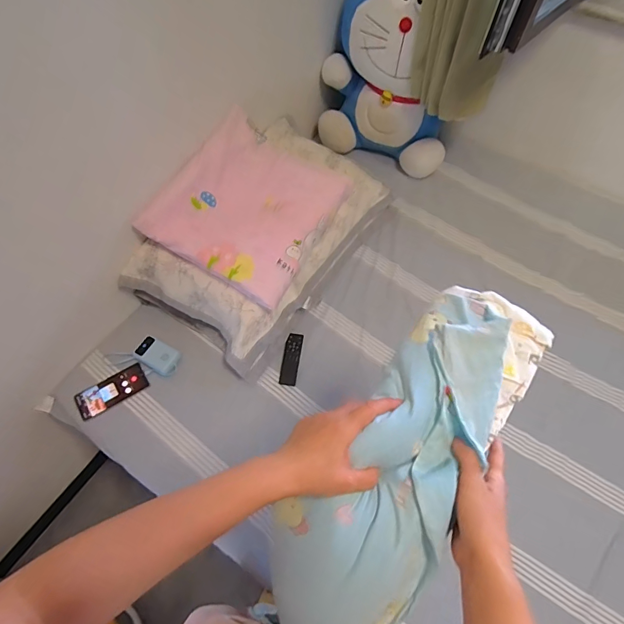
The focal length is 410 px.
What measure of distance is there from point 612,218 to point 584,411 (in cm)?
61.6

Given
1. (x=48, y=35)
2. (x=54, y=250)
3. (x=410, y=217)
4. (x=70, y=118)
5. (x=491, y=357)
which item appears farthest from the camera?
(x=410, y=217)

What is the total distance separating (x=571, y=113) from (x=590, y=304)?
525 mm

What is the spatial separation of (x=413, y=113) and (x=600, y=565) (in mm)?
1169

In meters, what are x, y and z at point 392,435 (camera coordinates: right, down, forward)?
(0.080, 0.123, 0.407)

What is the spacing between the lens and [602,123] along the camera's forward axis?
1110 mm

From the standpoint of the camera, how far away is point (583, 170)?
1181mm

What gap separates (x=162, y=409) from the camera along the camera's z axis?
0.97 meters

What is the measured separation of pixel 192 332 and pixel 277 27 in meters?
0.78

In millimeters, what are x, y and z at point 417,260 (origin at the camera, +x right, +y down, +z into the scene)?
(308, -150, 1192)

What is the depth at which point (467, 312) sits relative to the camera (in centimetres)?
47.8

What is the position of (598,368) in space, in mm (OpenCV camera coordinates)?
(750, 148, 1080)

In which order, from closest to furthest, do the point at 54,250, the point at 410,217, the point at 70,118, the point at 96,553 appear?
the point at 96,553
the point at 70,118
the point at 54,250
the point at 410,217

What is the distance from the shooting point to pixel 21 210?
582 millimetres

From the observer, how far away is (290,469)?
1.229ft

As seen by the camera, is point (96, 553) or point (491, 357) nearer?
point (96, 553)

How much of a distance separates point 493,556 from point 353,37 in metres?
1.19

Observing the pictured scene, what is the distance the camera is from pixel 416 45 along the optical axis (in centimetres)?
102.8

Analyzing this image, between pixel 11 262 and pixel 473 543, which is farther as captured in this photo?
pixel 11 262

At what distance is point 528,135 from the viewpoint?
46.50 inches

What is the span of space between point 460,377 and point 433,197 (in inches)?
39.47

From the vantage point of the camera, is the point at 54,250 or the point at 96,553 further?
the point at 54,250

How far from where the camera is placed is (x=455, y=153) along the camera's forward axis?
123.9 centimetres
